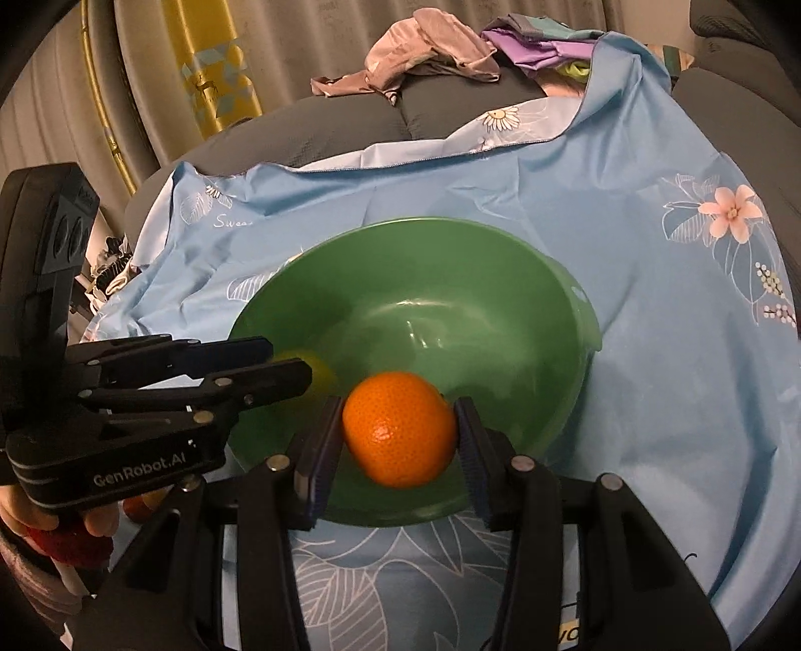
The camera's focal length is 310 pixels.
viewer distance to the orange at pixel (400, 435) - 4 inches
